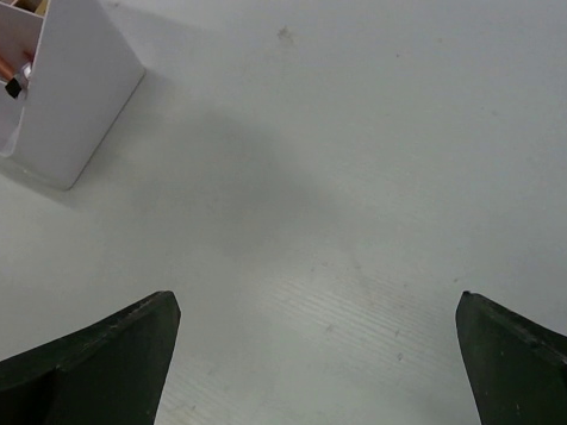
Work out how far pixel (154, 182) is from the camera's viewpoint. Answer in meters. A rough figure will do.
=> 0.41 m
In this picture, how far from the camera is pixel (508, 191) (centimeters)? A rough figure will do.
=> 34 cm
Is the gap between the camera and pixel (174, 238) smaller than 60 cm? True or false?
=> true
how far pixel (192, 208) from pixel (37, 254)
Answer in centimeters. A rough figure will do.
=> 14 cm
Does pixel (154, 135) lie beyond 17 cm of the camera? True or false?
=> true
